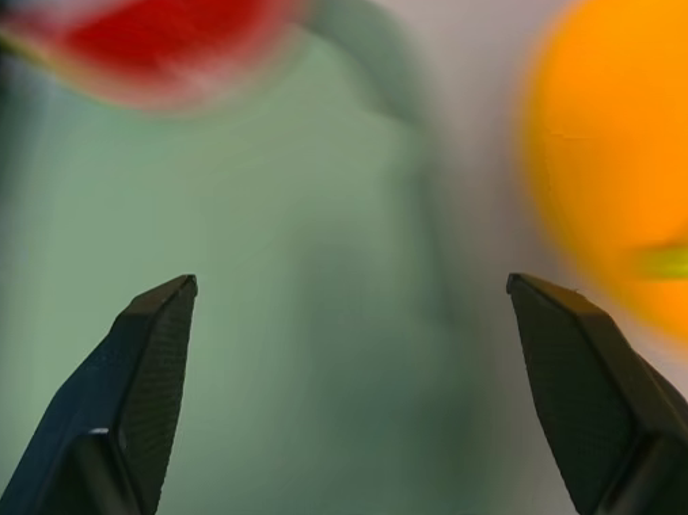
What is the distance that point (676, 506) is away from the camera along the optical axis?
0.076 meters

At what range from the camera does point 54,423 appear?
0.256 feet

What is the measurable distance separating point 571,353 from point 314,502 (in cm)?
13.1

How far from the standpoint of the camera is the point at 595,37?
0.238 meters

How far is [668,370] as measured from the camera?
20.2 cm

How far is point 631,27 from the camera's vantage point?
0.240 metres

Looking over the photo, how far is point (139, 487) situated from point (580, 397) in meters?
0.076

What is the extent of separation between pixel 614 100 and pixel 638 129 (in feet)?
0.052

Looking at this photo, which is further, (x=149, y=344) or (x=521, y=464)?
(x=521, y=464)

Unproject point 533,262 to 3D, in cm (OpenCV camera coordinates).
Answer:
(7.5, 0.2, 21.8)

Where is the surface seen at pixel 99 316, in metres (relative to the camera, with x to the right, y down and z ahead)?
(-0.109, 0.026, 0.230)

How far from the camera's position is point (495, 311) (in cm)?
21.2

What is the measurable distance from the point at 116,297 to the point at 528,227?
0.590 ft

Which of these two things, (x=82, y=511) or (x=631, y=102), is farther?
(x=631, y=102)

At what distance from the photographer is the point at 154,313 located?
10.1 cm

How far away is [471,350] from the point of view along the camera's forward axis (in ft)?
0.681

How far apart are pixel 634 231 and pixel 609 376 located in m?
0.150

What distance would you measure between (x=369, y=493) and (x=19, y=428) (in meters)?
0.149

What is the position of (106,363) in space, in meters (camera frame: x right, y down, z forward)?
(-0.041, 0.019, 0.090)

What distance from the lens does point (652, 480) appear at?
79 mm

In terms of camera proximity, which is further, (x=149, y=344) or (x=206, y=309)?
(x=206, y=309)
